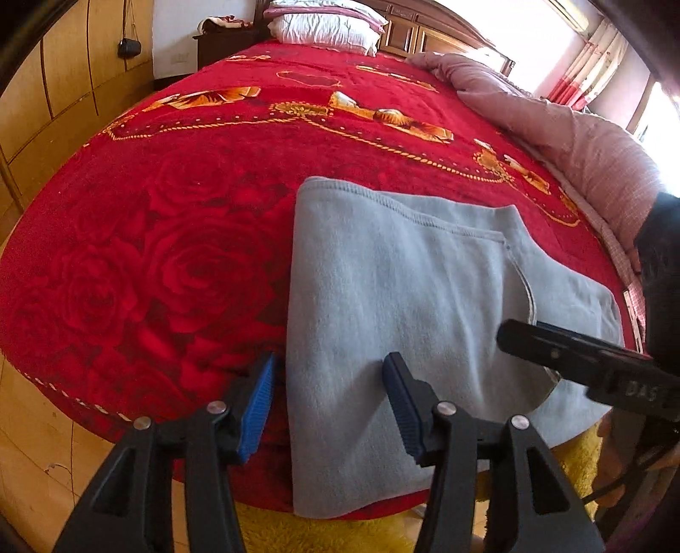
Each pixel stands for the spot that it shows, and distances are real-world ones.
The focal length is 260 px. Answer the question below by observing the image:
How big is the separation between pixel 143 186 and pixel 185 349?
146mm

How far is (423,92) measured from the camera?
55.2 centimetres

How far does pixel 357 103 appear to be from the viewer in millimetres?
338

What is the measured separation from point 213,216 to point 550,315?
28.0cm

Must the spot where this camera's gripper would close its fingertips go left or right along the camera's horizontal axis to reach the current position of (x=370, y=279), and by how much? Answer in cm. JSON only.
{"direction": "right", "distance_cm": 2.1}

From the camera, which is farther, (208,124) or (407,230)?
(208,124)

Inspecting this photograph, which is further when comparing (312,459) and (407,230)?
(407,230)

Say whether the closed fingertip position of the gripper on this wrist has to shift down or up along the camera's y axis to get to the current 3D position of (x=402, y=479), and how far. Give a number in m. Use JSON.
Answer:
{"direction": "down", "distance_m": 0.053}

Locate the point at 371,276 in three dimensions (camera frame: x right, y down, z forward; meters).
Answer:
(0.021, -0.007, 0.129)

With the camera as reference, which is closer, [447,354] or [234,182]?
[447,354]

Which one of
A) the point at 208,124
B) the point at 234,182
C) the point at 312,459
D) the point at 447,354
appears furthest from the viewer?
the point at 208,124

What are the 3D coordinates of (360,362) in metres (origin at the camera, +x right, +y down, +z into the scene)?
(0.014, 0.032, 0.112)

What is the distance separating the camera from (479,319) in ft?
0.463

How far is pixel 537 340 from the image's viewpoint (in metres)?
0.092

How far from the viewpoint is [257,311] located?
13.1cm

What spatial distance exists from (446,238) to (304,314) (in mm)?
110

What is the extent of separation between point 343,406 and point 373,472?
0.115 feet

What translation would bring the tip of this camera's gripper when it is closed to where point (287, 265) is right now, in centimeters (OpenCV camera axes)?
(-2.4, -4.9, 1.7)

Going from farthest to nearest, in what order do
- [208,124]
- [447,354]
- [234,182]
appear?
[208,124], [234,182], [447,354]

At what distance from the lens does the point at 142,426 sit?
58 mm

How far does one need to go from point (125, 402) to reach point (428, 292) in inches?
6.84

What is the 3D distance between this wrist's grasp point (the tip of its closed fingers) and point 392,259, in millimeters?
62

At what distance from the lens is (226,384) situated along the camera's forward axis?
0.110m

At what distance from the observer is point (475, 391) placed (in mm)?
120

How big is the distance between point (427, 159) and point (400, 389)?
265mm

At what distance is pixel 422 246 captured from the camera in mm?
151

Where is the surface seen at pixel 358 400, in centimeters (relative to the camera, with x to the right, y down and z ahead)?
(1.3, 4.8, 10.5)
